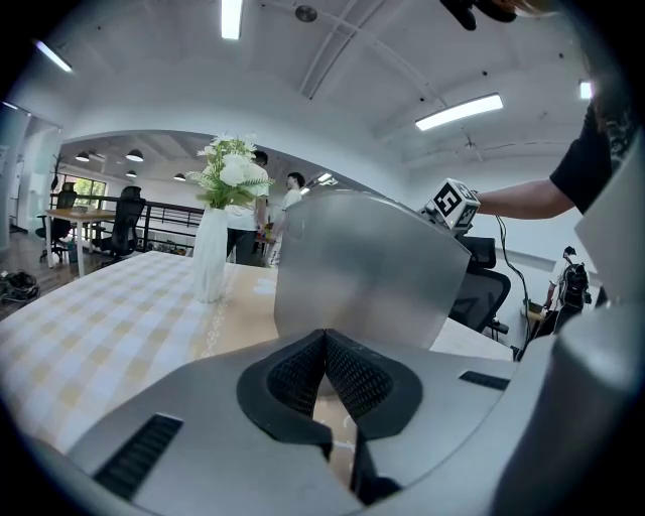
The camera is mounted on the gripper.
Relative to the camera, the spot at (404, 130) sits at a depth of 244.5 cm.
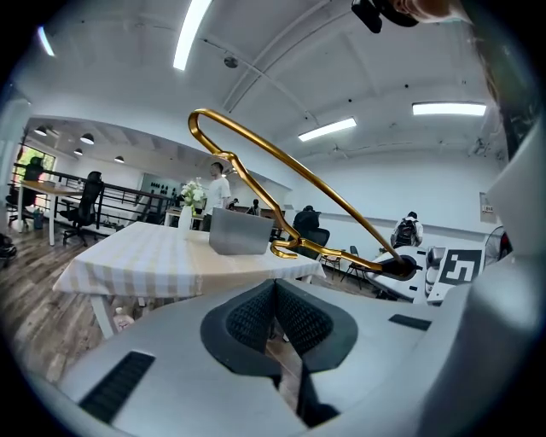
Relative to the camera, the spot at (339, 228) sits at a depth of 357.9 cm.
